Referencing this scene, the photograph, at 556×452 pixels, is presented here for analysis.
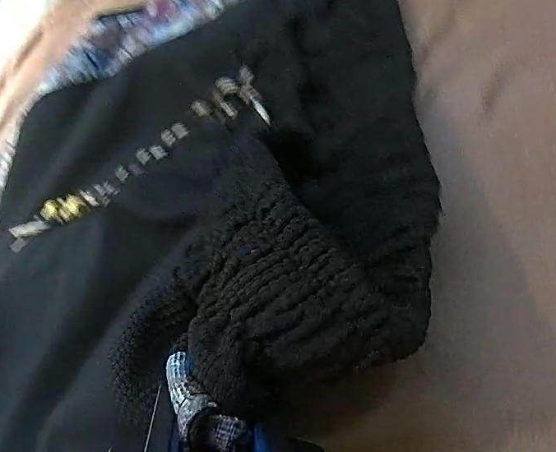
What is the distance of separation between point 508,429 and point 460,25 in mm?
175

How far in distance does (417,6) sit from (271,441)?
0.231 metres

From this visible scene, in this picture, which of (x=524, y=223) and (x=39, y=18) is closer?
(x=524, y=223)

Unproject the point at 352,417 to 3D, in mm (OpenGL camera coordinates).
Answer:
(26, -63, -168)

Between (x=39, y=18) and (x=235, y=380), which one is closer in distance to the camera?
(x=235, y=380)

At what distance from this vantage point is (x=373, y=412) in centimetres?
16.4

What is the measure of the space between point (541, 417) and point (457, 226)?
73 millimetres

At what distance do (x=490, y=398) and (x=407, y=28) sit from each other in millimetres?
180

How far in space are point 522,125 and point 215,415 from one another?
0.149 metres

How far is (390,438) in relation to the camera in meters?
0.156

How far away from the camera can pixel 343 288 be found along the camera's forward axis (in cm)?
11.9

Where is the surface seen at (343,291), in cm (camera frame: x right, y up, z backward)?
(1.5, -1.4, -11.9)

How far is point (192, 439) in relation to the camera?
0.101 meters

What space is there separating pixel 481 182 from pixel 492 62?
5.9 centimetres

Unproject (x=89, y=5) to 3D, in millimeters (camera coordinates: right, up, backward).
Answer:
(-275, 342, -724)

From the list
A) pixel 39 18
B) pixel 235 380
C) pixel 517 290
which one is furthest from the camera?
pixel 39 18

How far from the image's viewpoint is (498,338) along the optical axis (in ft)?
0.494

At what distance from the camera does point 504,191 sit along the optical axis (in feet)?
0.570

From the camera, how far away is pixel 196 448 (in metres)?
0.102

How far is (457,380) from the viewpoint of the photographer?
15.2 centimetres

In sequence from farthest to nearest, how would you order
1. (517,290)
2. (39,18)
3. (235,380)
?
(39,18) → (517,290) → (235,380)

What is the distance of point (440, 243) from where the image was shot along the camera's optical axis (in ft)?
0.592
